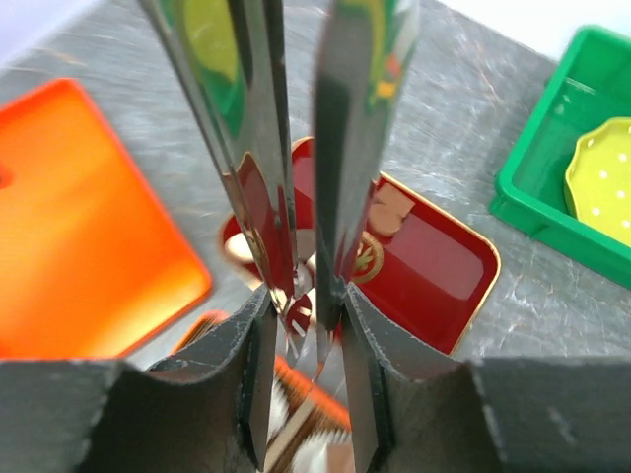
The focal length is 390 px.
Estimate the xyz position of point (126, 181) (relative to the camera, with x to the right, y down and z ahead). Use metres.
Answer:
(-0.200, -0.059, 0.410)

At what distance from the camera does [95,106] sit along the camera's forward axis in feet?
1.468

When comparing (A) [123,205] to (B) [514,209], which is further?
(A) [123,205]

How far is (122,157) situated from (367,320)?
404 mm

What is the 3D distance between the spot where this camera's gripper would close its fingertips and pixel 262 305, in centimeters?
3.3

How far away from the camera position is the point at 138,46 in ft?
1.579

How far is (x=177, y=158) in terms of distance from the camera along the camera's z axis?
1.386ft

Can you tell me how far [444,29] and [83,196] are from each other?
48.1 centimetres

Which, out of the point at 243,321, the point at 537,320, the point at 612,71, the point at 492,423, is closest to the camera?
the point at 492,423

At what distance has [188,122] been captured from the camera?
0.440 meters

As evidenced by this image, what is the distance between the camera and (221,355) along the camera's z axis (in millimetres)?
82

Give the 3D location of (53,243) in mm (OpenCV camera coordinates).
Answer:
(-262, 7, 385)

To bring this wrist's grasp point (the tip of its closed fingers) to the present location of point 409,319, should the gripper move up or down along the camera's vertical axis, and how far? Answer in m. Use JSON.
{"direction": "down", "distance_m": 0.056}

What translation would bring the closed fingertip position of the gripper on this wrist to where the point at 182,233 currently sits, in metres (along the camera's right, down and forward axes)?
(-0.131, -0.025, 0.241)

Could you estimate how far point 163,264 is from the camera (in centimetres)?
37.7

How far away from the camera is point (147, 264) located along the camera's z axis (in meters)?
0.377

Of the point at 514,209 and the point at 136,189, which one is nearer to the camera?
the point at 514,209

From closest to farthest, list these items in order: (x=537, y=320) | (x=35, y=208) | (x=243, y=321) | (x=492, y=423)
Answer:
1. (x=492, y=423)
2. (x=243, y=321)
3. (x=537, y=320)
4. (x=35, y=208)

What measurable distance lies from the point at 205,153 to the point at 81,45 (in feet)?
0.775

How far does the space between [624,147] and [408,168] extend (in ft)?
0.781

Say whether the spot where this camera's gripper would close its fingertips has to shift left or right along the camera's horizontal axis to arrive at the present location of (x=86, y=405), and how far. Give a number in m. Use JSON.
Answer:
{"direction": "left", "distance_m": 0.017}

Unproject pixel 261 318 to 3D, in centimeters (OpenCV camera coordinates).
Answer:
(-1.5, 2.3, 10.8)

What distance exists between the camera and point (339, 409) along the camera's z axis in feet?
0.925

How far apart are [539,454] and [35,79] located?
0.596 meters

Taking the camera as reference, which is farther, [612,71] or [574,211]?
[612,71]

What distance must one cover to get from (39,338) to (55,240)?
0.316ft

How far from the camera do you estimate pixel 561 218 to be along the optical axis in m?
0.333
